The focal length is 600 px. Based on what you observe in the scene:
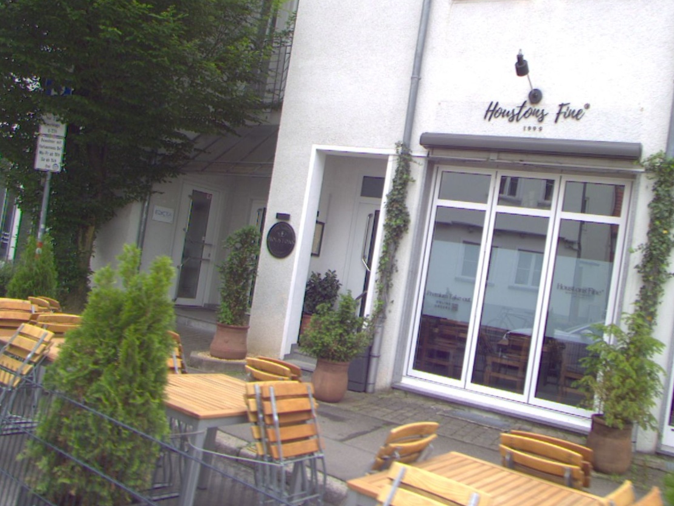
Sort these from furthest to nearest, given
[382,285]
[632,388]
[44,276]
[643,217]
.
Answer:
[382,285]
[44,276]
[643,217]
[632,388]

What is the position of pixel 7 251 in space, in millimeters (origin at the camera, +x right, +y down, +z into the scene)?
(-6759, -19, 13246)

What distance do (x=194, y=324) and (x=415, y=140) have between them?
5031 millimetres

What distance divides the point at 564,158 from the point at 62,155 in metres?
7.26

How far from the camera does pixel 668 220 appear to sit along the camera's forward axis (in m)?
5.75

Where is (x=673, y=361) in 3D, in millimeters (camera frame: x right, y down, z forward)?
(3386, 1054, 5703)

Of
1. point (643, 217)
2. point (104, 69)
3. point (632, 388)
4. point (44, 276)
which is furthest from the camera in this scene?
point (104, 69)

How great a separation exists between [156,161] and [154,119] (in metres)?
1.99

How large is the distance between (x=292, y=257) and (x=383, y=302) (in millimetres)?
1572

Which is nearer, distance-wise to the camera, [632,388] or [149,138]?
[632,388]

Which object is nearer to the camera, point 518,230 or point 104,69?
point 104,69

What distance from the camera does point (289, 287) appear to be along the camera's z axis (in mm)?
8197

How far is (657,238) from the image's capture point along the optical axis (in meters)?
5.77

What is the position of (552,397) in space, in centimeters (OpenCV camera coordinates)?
(282, 183, 756)

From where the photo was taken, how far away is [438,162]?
7.41m

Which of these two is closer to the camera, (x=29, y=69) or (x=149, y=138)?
(x=29, y=69)

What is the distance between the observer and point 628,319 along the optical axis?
5240mm

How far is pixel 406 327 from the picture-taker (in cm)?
733

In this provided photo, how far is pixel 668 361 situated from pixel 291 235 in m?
4.81

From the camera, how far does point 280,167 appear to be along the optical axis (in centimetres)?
845

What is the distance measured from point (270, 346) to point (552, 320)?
3.76 meters

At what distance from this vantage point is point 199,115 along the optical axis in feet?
28.7

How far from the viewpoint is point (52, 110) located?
836 cm
